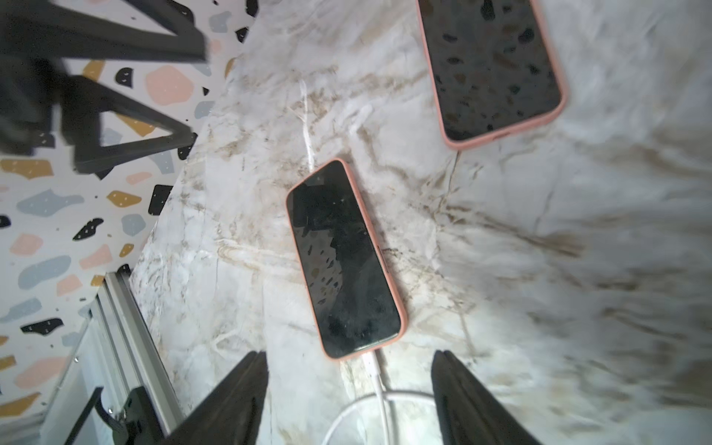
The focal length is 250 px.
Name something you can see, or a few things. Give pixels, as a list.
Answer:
- white charging cable [375, 370]

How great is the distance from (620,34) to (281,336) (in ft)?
1.05

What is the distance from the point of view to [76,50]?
4.11 inches

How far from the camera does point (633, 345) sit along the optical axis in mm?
127

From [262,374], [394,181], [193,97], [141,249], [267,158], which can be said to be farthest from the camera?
[141,249]

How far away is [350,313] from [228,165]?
9.52 inches

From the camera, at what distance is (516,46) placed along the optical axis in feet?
0.56

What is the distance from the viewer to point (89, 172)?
182 mm

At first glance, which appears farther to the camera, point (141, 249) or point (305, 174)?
point (141, 249)

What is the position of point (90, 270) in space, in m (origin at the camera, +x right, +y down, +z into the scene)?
(-0.430, 0.076, 0.411)

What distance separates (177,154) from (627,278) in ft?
1.80

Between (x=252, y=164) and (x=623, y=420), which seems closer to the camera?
(x=623, y=420)

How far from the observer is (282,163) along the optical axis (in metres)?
0.27

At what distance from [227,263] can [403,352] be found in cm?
21.2

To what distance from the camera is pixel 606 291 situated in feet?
0.44

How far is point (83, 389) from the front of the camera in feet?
1.27

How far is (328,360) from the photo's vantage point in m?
0.21

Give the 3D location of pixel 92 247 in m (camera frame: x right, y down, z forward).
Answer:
(-0.415, 0.039, 0.399)
